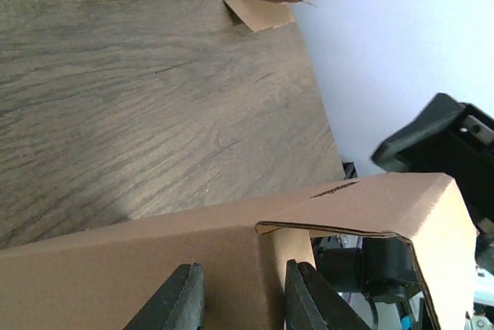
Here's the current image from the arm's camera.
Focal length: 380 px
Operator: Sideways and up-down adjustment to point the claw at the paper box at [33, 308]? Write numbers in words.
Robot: left by eighty-two millimetres and down by forty-six millimetres
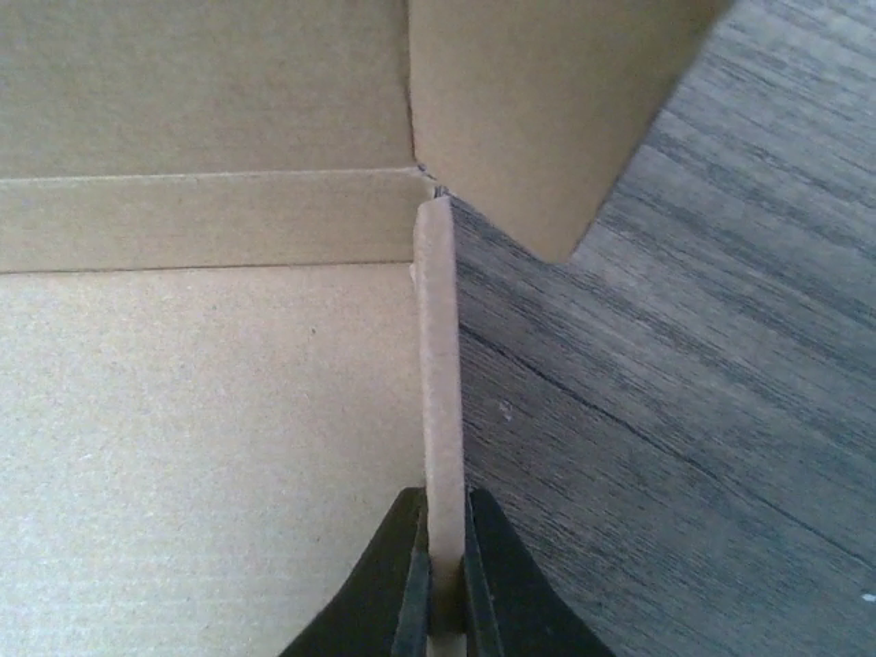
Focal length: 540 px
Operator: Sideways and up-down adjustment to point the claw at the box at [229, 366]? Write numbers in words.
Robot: left by forty-four millimetres and up by nineteen millimetres
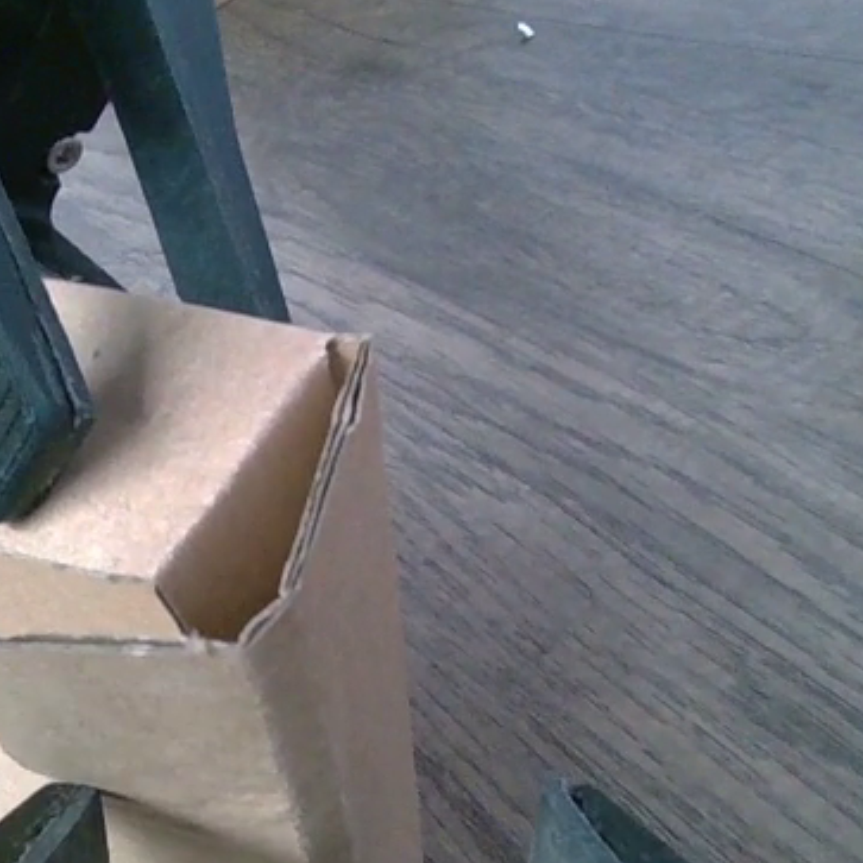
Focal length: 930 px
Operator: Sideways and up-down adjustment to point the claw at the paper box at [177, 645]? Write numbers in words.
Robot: left by eleven millimetres and up by thirty millimetres
